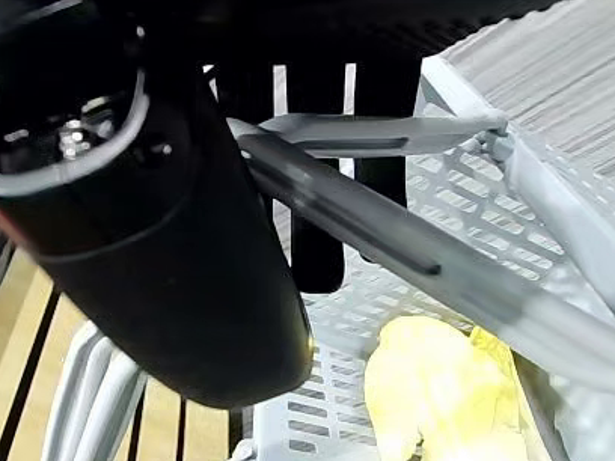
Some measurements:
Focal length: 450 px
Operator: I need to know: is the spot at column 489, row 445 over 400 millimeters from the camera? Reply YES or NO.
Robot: NO
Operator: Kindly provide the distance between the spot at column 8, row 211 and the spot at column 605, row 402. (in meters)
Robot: ~0.324 meters
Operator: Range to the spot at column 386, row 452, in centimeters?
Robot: ~31.5 centimeters
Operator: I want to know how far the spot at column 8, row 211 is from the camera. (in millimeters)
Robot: ~49 millimeters
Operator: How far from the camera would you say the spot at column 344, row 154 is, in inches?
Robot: ~4.0 inches
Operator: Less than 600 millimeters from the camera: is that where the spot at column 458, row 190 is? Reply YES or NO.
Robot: YES
